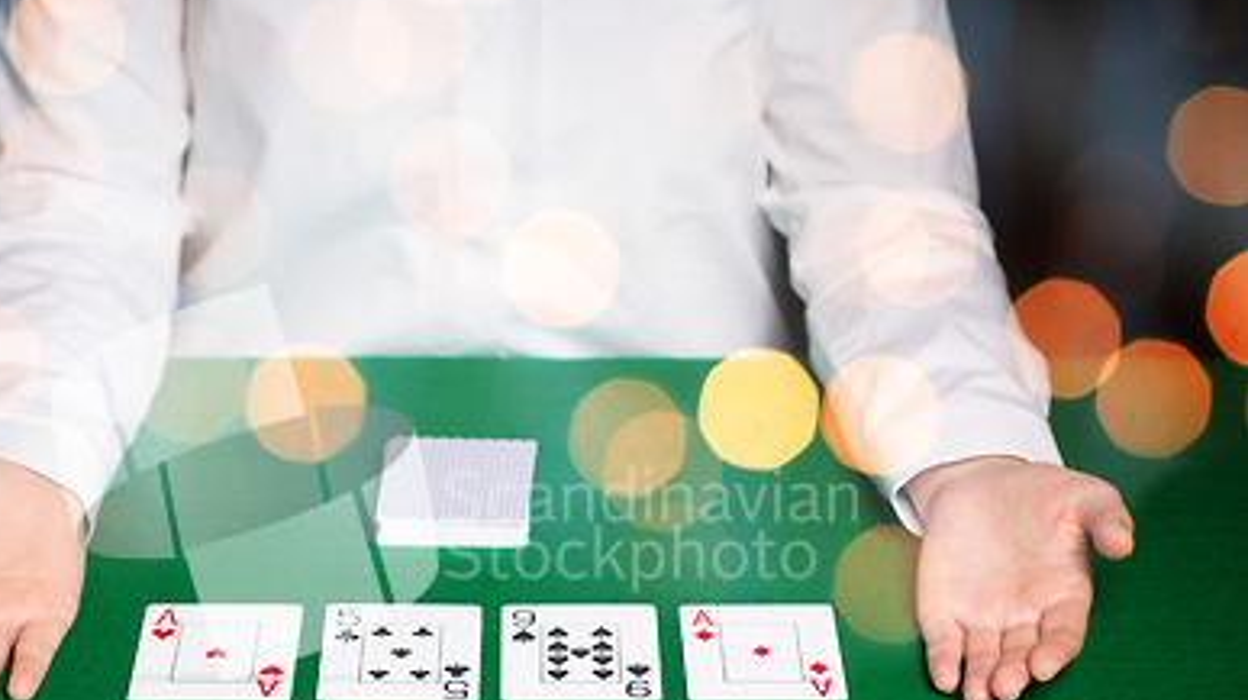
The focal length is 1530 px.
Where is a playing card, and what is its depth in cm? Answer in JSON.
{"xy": [217, 656], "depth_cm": 80.3}
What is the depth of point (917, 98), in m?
1.084
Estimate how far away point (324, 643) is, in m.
0.813
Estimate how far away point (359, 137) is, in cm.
110.1
